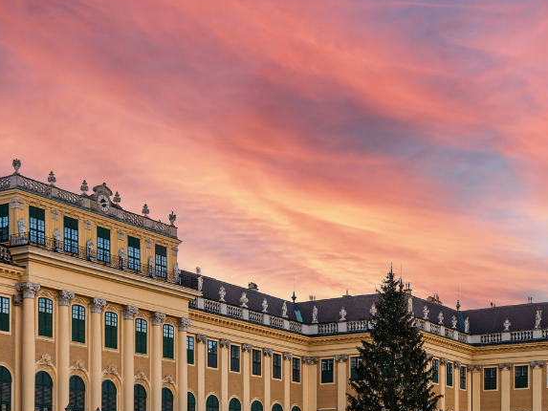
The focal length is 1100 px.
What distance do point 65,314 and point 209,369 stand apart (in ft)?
59.7

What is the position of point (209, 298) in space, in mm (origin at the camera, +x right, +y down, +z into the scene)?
(-4577, 6662, 78494)

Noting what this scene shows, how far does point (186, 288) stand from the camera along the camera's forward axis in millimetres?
70455

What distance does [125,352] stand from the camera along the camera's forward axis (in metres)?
65.1

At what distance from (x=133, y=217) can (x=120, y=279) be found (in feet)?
14.8

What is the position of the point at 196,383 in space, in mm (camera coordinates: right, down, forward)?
(-5257, 12103, 74512)

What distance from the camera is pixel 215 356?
3034 inches

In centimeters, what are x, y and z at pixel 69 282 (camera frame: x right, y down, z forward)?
(-1134, 427, 6096)

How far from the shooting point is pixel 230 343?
78.8m

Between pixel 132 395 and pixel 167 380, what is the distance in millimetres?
4836

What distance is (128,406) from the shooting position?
64.3 m

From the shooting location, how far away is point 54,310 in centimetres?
6033

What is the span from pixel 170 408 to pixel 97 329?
9726 millimetres

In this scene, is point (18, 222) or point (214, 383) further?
point (214, 383)

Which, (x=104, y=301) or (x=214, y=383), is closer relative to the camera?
(x=104, y=301)

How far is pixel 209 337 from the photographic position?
76.5 m

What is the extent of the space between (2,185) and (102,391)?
43.2ft

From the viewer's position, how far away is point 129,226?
66590 millimetres

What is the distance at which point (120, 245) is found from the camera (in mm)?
66022

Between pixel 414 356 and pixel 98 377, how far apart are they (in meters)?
17.9
